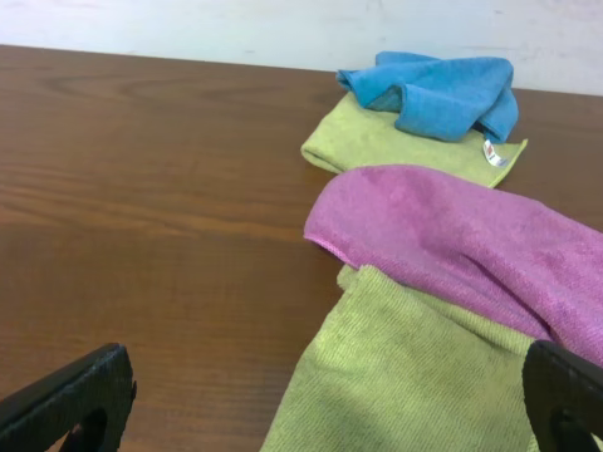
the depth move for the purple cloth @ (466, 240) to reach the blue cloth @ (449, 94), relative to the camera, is farther
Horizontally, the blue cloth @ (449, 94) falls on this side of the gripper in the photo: right
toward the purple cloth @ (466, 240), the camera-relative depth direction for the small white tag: closer
